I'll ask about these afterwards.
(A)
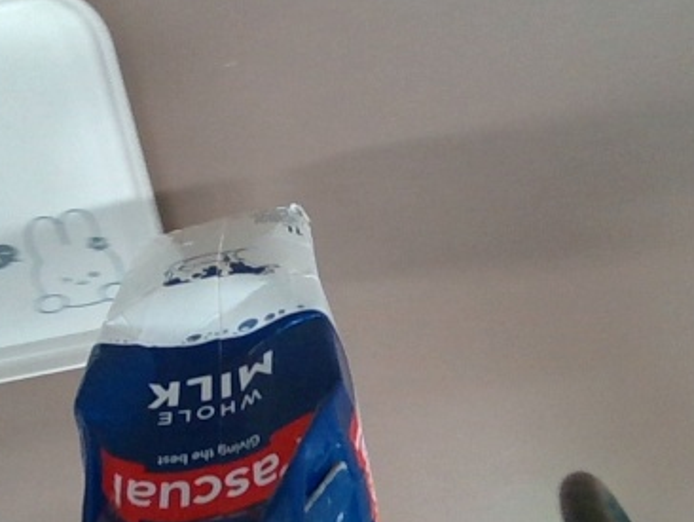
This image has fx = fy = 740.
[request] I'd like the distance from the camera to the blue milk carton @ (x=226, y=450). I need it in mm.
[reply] 132
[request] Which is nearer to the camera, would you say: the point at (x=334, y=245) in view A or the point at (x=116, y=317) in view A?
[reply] point at (x=116, y=317) in view A
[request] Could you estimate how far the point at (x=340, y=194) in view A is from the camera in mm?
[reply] 441
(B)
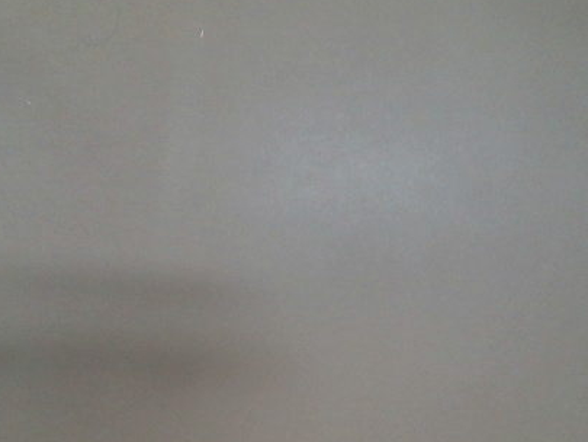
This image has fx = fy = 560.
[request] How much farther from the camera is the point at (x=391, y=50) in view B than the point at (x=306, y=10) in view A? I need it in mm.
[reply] 244
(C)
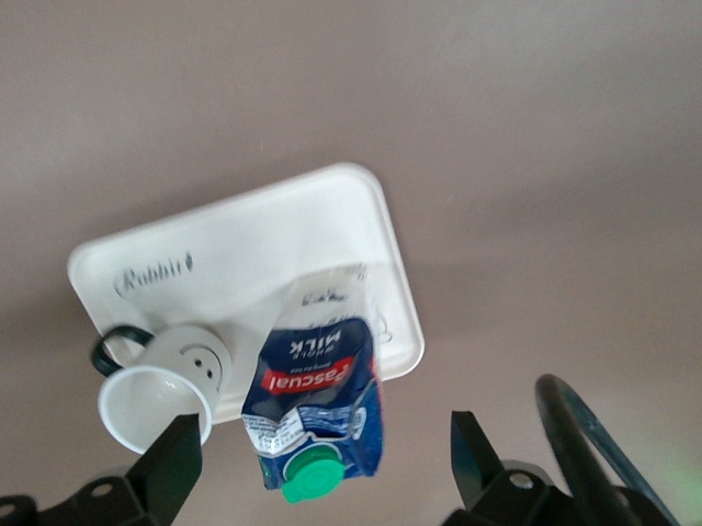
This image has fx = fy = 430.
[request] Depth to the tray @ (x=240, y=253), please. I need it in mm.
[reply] 397
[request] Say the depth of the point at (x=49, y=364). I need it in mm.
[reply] 441
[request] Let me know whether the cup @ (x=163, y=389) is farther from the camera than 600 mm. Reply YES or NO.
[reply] NO.
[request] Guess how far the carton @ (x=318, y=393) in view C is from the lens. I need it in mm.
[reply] 216
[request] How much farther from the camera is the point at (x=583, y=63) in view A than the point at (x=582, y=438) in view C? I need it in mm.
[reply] 329
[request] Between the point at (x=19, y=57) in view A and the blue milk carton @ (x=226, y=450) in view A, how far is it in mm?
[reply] 316
